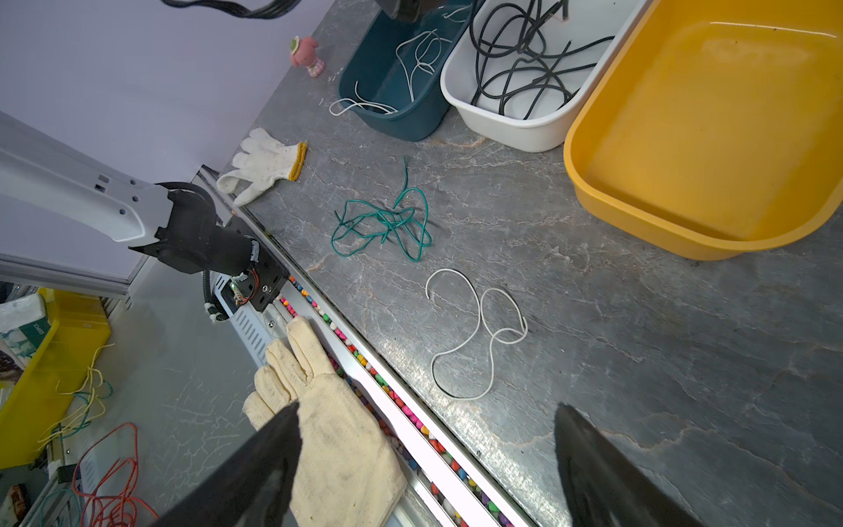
Query: Homework: given the wrist camera view, must the robot's hand move up or down to point directly at the yellow tub at <704, 141>?
Result: up
Query: Homework: given the wrist camera view, must the robot's hand move up or down to point directly at the white plastic bin at <598, 19>?
Result: up
Query: How far ahead along the tool axis is the yellow tub at <704, 141> from the TCP (cm)? No need to be exact. Leave out the unit.
Result: 22
Query: What's the camera depth reading for the white plastic bin at <598, 19> (cm)? No need to be exact. Leave out the unit.
Result: 35
Query: to reach the yellow tub at <704, 141> do the jaws go right? Write 1 for yes and 0 for no.
Result: 1
Query: The white plastic bin at <598, 19>, relative to the gripper: left side or right side?
Result: right
